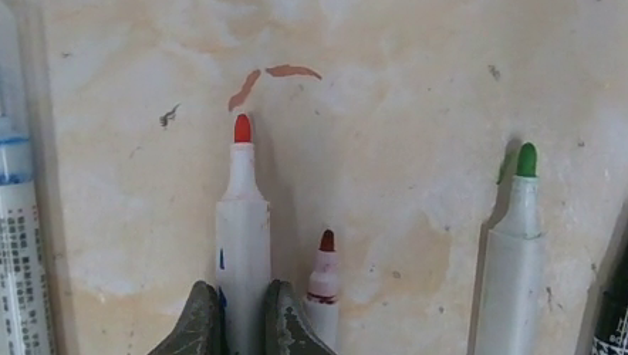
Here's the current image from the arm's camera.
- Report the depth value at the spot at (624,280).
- 0.142 metres
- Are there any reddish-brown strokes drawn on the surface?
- Yes, there are.
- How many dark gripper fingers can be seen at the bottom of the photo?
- There are two dark gripper fingers.
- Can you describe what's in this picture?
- Several marker pens lie on a cream and tan mottled surface, with a dark gripper at the bottom edge around one of them.
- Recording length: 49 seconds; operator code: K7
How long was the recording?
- The recording was 49 seconds long.
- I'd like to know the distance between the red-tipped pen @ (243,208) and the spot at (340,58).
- 0.041 metres
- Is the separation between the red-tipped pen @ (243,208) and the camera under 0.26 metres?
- Yes
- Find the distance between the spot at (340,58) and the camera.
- 0.145 metres
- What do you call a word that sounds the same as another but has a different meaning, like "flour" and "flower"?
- It is called a homophone.
